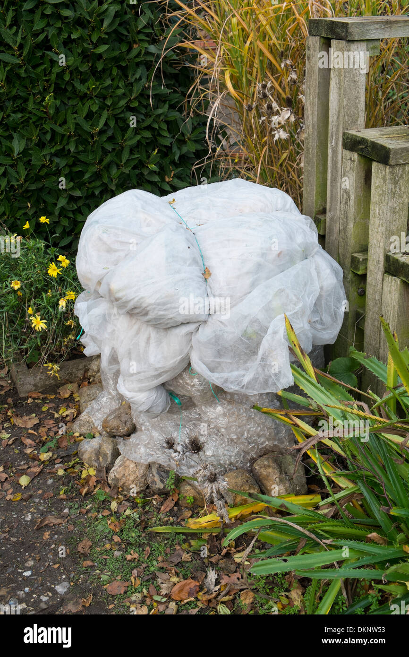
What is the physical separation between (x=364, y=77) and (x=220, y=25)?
3.31ft

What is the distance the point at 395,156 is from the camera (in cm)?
254

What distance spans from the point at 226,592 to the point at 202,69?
2.69 meters

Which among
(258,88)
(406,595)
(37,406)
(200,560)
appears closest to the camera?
(406,595)

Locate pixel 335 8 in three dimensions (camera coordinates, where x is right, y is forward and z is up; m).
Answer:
(0.67, 3.16, 1.64)

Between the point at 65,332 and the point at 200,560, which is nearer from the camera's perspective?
the point at 200,560

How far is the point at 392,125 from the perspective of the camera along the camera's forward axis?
322 centimetres

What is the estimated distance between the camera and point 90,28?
369cm

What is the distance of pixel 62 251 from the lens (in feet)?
13.1

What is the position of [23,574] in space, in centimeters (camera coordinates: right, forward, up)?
(-76, 261, -104)

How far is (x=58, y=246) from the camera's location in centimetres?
400

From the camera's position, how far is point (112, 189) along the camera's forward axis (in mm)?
3957

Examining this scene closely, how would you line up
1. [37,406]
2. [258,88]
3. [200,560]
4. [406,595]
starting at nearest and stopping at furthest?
[406,595], [200,560], [258,88], [37,406]

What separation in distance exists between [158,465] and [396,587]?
1.30 metres

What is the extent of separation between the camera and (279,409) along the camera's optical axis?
2.60 metres

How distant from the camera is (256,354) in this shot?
2.61 meters

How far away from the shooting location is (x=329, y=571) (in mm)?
2008

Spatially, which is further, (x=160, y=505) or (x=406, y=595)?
(x=160, y=505)

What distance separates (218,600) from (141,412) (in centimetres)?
94

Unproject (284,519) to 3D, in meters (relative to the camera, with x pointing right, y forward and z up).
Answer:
(0.29, 2.24, -0.69)

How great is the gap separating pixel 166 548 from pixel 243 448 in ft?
1.88

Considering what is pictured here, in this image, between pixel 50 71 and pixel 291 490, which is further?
pixel 50 71

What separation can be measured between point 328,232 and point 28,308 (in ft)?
5.64
